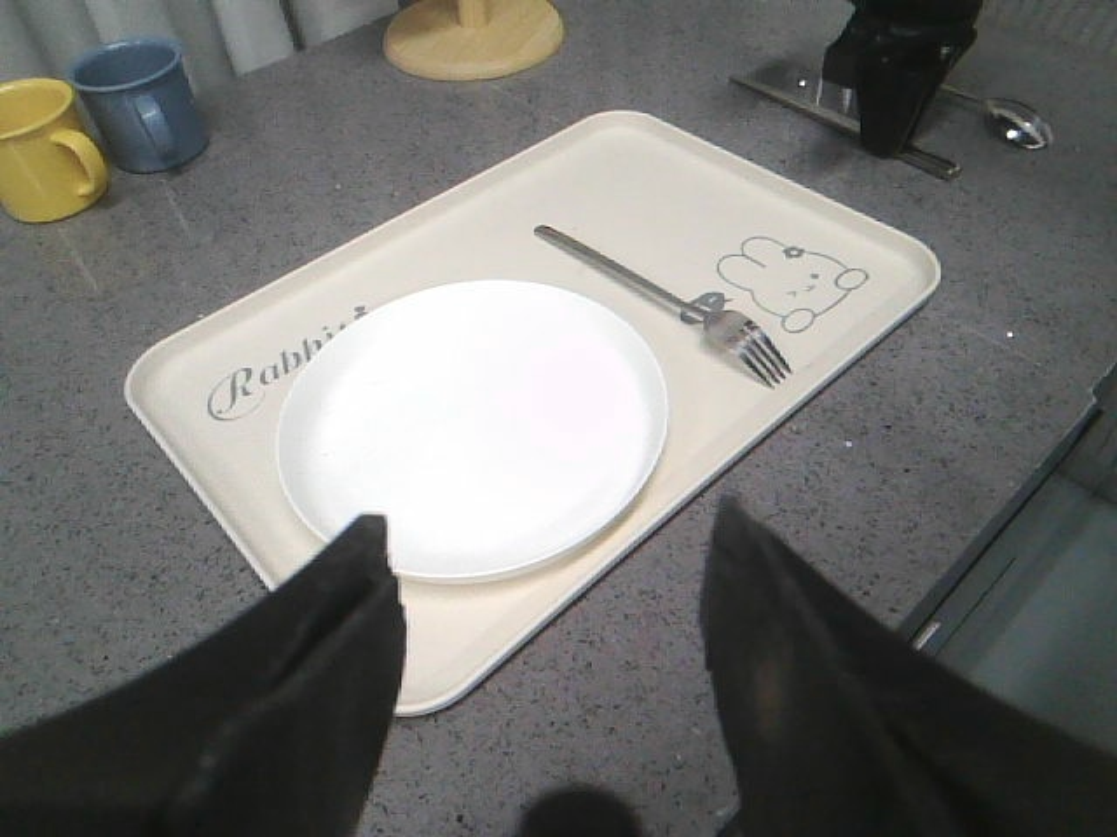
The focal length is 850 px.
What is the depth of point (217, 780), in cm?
6.3
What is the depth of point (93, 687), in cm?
34.1
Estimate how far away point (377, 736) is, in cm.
10.2
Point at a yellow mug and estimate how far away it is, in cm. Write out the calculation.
Position in the image: (53, 166)
Edge pixels: (54, 79), (54, 218)
Size in the image = 218 - 79 = 139 px
Physical size ~ 9.0 cm
Depth = focal length * physical size / size in the image = 850 * 9.0 / 139 = 55.0 cm
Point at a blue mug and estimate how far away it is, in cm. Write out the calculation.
Position in the image: (133, 86)
Edge pixels: (118, 42), (157, 170)
Size in the image = sqrt((157 - 118)**2 + (170 - 42)**2) = 134 px
Physical size ~ 9.3 cm
Depth = focal length * physical size / size in the image = 850 * 9.3 / 134 = 59.0 cm
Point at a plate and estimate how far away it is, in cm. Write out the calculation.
Position in the image: (486, 414)
Edge pixels: (287, 492), (658, 369)
Size in the image = sqrt((658 - 287)**2 + (492 - 369)**2) = 391 px
Physical size ~ 17.9 cm
Depth = focal length * physical size / size in the image = 850 * 17.9 / 391 = 38.9 cm
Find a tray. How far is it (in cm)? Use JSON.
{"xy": [723, 231], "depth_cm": 51.3}
